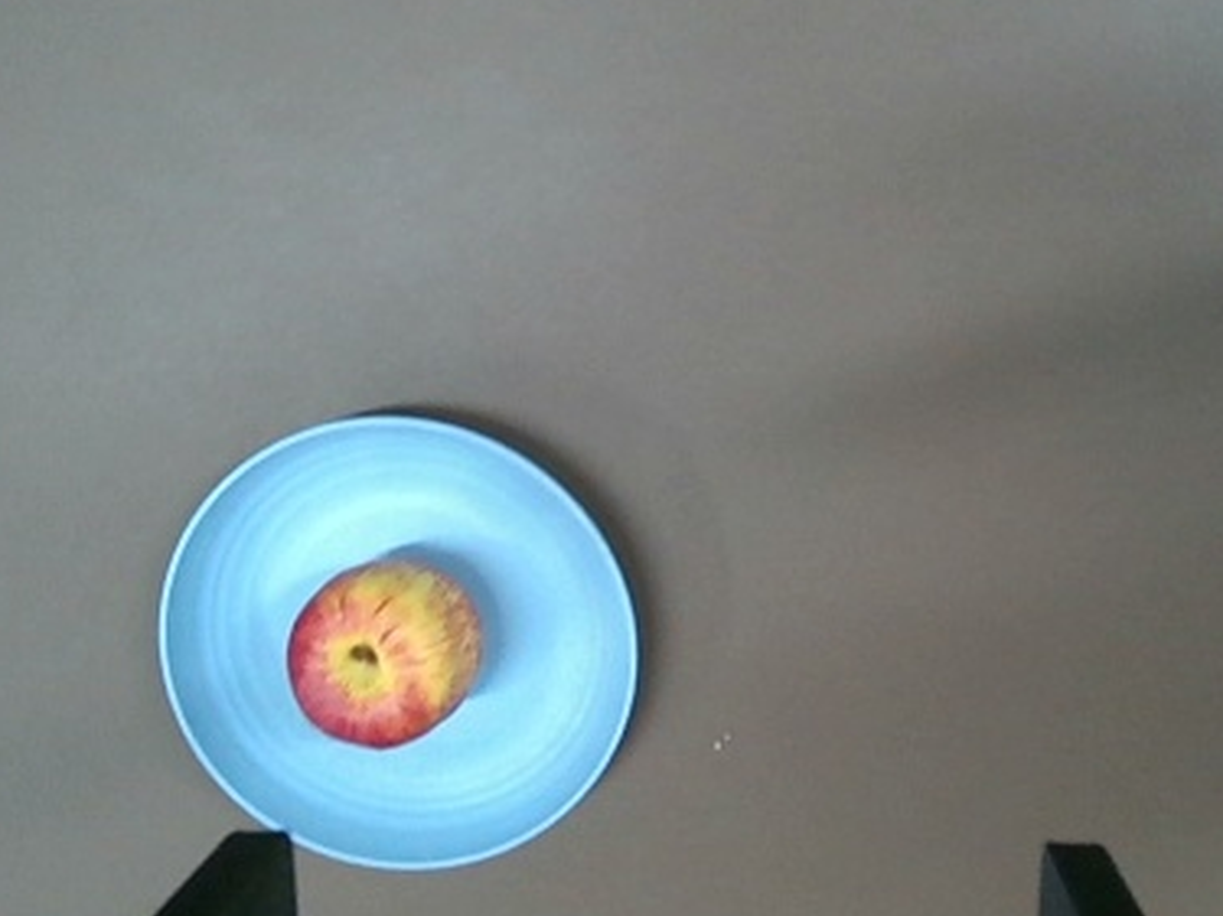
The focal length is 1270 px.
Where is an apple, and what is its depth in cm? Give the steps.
Location: (386, 656)
Opposite edges: (313, 723), (456, 580)
Size in the image = sqrt((456 - 313)^2 + (723 - 580)^2) = 202 px
Actual size: about 7.7 cm
Depth = focal length * actual size / size in the image = 1270 * 7.7 / 202 = 48.4 cm
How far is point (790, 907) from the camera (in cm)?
57.8
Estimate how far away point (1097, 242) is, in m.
0.518
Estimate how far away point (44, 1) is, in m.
0.499
